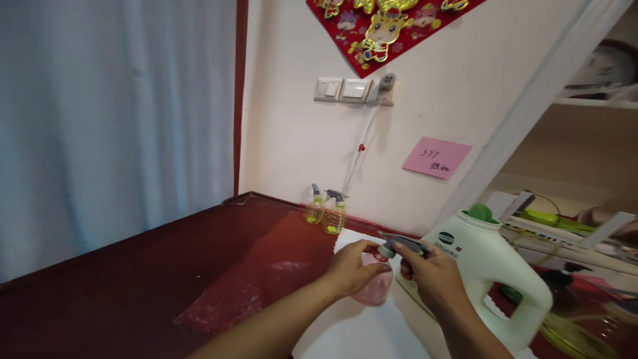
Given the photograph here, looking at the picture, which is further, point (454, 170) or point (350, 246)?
point (454, 170)

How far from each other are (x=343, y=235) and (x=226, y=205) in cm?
46.6

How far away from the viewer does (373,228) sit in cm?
58.6

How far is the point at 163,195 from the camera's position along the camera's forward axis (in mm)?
438

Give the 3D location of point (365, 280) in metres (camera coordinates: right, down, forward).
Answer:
(0.082, 0.211, 0.249)

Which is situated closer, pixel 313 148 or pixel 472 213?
pixel 472 213

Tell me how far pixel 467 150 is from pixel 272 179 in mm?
698

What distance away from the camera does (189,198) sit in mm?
505

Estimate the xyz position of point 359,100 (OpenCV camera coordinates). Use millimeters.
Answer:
(145, -326, 493)

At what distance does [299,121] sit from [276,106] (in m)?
0.114

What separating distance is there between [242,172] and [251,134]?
23.2cm

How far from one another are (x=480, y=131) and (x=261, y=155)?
28.88 inches

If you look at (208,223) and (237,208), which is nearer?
(208,223)

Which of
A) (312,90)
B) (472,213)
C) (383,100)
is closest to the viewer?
(472,213)

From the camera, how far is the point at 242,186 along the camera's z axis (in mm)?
770

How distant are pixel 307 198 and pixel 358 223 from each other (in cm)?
24.2

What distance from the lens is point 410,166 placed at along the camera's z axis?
0.515 m

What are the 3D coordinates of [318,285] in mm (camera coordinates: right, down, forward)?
(7, 213, 238)

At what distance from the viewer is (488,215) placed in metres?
0.278

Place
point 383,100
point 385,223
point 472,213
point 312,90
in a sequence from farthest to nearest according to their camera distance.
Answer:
point 385,223 → point 312,90 → point 383,100 → point 472,213

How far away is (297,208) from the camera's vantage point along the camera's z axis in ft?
2.200

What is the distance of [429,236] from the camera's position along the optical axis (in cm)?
32.8

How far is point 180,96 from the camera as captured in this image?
1.231ft
